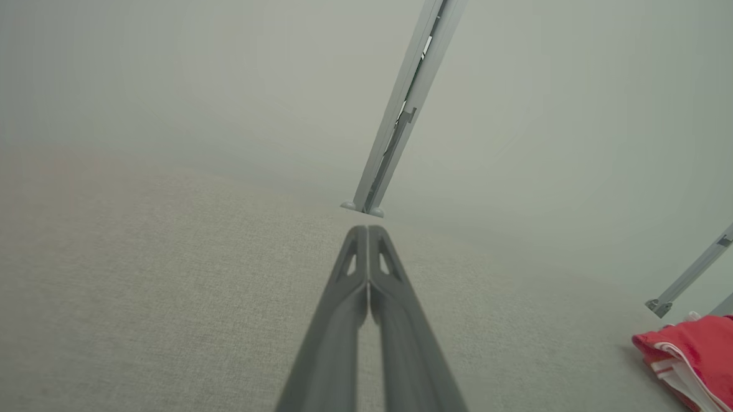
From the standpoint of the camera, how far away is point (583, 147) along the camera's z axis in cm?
75.8

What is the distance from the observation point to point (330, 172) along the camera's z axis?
0.763 metres

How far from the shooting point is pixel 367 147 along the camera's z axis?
0.740 m

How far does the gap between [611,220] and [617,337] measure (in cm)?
59.8

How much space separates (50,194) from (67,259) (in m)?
0.110

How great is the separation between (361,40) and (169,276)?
1.912 feet

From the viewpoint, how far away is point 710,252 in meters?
0.871

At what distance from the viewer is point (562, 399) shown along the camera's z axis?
0.876 ft

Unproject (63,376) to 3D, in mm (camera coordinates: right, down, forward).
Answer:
(-176, 99, 169)

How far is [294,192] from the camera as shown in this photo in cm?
77.5

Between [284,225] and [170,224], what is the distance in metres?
0.117

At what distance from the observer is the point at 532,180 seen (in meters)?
0.793

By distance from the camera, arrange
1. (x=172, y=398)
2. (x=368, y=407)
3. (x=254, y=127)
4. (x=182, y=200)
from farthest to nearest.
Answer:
(x=254, y=127) > (x=182, y=200) > (x=368, y=407) > (x=172, y=398)

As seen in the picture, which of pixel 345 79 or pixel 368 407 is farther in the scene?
pixel 345 79

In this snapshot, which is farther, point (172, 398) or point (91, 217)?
point (91, 217)

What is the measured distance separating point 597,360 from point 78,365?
1.544 feet

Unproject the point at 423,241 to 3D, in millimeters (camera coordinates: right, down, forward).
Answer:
(86, 53, 454)

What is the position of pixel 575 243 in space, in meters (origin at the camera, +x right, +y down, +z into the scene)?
(0.622, 0.111, 0.881)

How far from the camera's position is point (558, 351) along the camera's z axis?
322 millimetres

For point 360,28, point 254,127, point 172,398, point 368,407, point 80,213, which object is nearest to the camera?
point 172,398

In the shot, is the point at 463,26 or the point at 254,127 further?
the point at 254,127

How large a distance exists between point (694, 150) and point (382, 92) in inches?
33.72

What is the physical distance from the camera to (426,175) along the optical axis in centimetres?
78.1
